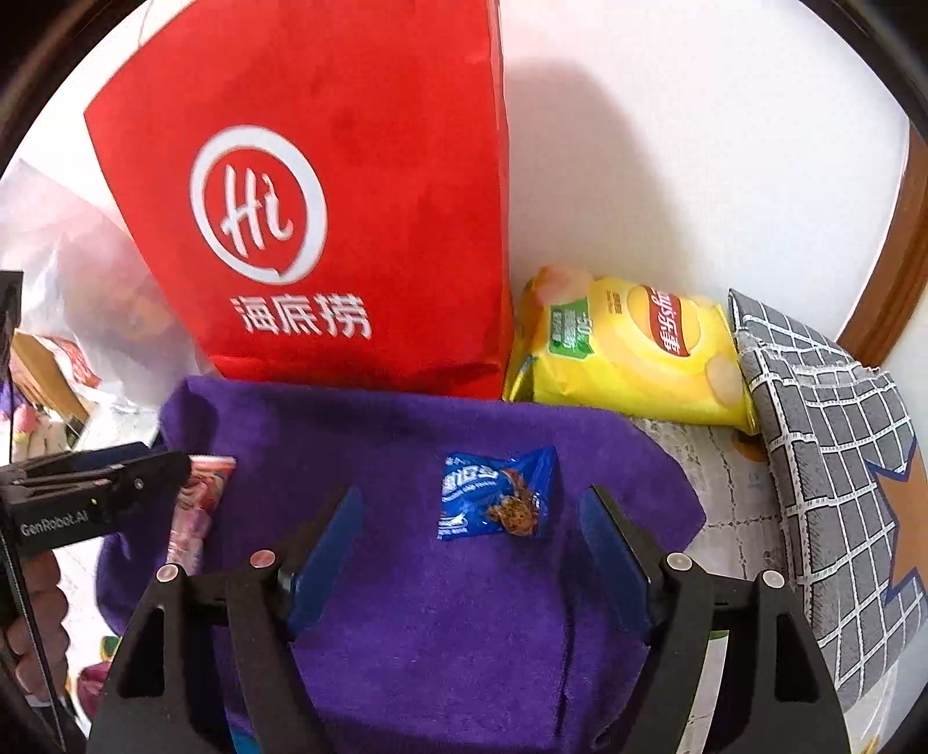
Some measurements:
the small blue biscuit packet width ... 4 cm
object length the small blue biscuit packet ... 6 cm
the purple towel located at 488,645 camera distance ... 14 cm
